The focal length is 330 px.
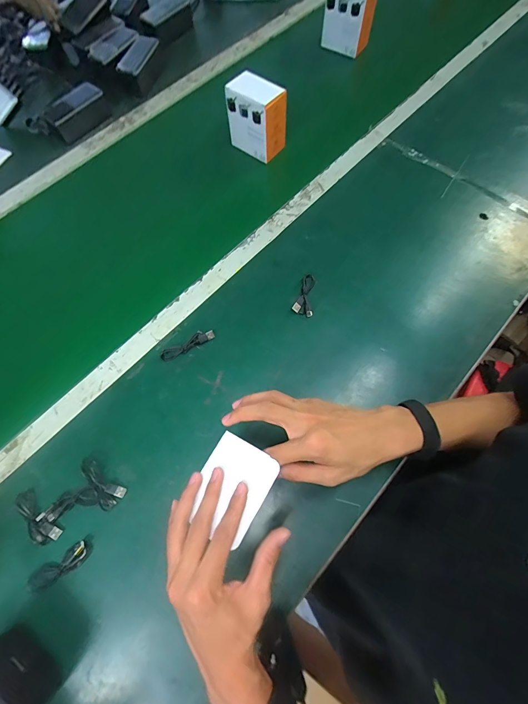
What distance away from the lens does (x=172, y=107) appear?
779mm

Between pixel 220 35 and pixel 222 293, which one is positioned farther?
pixel 220 35

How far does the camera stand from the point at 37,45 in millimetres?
750

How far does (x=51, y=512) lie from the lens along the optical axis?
0.433m

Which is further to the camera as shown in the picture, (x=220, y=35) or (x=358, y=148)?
(x=220, y=35)

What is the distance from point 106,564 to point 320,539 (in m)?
0.277

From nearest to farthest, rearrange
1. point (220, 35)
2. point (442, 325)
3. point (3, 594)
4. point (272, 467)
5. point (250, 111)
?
point (272, 467), point (3, 594), point (442, 325), point (250, 111), point (220, 35)

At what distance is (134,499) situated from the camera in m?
0.449

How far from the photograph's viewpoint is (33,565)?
0.416 meters

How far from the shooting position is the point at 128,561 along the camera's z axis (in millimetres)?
422

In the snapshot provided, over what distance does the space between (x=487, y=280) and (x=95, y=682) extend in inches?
30.46

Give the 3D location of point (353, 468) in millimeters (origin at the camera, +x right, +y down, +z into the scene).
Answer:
(93, 121, 340)

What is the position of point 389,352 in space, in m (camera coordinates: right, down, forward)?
(0.197, 0.000, 0.513)

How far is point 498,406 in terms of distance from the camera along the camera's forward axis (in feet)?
1.297

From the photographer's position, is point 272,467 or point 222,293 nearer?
point 272,467

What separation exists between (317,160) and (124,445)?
4.648 ft

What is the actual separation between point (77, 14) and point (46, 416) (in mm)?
921

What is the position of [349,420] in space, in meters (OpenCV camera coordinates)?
(0.093, 0.075, 0.358)

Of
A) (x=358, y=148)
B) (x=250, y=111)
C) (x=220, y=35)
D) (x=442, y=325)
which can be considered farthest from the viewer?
(x=220, y=35)

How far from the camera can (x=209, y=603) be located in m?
0.273

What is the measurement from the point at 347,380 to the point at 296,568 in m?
0.261

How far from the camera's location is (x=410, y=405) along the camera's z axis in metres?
0.391

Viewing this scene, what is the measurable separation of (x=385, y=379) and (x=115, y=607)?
46.8 cm
